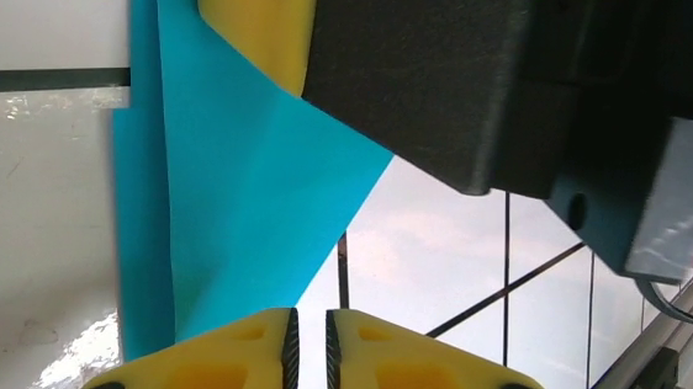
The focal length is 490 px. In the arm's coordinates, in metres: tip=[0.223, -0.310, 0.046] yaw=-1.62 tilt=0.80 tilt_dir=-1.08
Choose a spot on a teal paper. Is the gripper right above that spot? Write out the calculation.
Teal paper: pixel (268, 177)
Going straight down, the gripper lands at: (215, 281)
Error right in the image ≈ 0.015 m
Error up in the image ≈ 0.025 m
Image right, in the arm's axes = (cos(yaw), sin(yaw)) = (cos(-1.62), sin(-1.62)) = (-0.049, -0.999)
Image up, in the arm's axes = (-sin(yaw), cos(yaw)) = (0.999, -0.049)
Move = error right × image right + error up × image up = 0.015 × (-0.049, -0.999) + 0.025 × (0.999, -0.049) = (0.024, -0.016) m
Goal = tip + move = (0.223, -0.310) + (0.024, -0.016) = (0.247, -0.326) m
Distance to move = √(0.024² + (-0.016)²) = 0.029 m
Lined up (within 0.02 m)? 0.029 ≥ 0.02, so no
